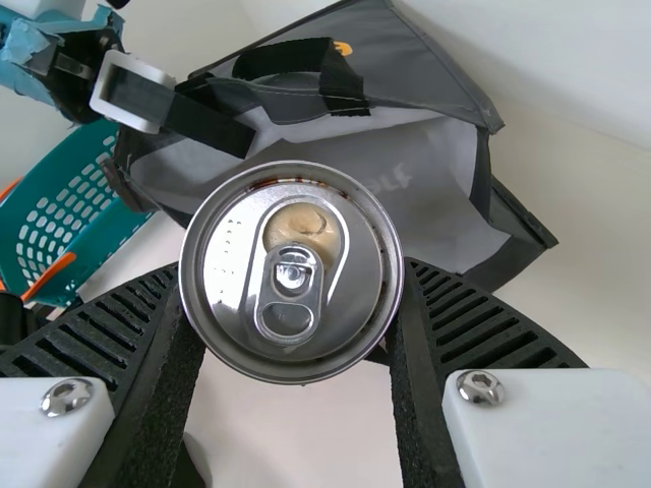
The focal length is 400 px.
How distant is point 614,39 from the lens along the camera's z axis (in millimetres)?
362

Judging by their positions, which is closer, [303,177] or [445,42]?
[303,177]

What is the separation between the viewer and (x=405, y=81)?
0.964 ft

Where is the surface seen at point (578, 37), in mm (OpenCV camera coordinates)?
(245, -201, 384)

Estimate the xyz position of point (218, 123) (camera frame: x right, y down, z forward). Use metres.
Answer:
(-0.070, -0.077, 0.257)

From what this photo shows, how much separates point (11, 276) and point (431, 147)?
700 millimetres

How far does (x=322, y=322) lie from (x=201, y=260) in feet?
0.109

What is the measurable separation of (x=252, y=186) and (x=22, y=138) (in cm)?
83.3

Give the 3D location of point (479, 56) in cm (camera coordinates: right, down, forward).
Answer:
(18.9, -23.1, 49.0)

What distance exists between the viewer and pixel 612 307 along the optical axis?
368mm

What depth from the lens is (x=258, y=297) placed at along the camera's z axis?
9.4cm

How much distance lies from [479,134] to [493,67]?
301mm

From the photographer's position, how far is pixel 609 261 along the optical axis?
0.387 meters

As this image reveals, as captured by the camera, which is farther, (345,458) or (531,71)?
(531,71)

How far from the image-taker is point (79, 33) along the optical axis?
0.224m

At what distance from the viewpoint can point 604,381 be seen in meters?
0.064

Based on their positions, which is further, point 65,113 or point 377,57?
point 377,57

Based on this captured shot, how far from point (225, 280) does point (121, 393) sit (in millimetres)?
34

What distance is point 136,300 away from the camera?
0.095 meters

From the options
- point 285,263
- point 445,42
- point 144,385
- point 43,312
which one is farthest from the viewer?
point 43,312

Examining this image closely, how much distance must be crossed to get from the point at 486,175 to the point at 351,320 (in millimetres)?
195

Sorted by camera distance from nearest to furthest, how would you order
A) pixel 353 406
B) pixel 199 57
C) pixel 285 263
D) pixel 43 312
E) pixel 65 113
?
pixel 285 263 → pixel 65 113 → pixel 353 406 → pixel 43 312 → pixel 199 57

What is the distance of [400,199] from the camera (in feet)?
1.150
